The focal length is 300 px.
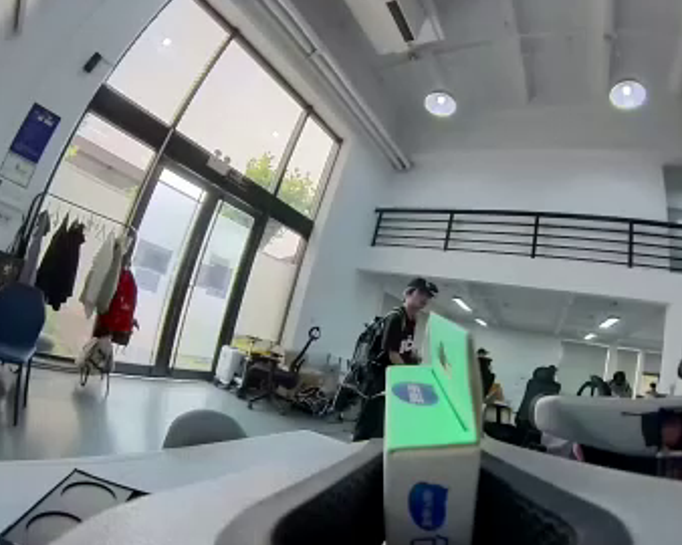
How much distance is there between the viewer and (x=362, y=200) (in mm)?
5837

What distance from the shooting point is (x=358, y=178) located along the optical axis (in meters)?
5.682

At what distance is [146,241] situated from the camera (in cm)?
335.0

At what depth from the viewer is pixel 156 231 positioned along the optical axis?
344.1 centimetres

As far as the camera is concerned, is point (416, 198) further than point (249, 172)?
Yes

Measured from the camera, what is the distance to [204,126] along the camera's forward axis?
12.047 ft

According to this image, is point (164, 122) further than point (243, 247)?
No

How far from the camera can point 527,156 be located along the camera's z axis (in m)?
4.750

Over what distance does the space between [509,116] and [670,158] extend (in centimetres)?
313.5

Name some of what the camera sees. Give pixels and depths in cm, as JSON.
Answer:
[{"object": "bandage box", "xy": [432, 507], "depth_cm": 9.4}]

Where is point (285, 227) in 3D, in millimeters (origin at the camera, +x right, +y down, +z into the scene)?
(-881, -714, 4898)

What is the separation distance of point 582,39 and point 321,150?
467.4 cm

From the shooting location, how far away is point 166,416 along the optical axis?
256.1cm

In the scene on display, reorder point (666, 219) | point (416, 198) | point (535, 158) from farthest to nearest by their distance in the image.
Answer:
point (416, 198), point (535, 158), point (666, 219)

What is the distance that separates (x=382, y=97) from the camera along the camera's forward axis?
221.11 inches

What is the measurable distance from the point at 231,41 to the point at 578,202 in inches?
227.36

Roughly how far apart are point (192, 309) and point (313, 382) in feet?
6.077

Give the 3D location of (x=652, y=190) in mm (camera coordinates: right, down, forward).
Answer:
(4944, -1469, 3272)
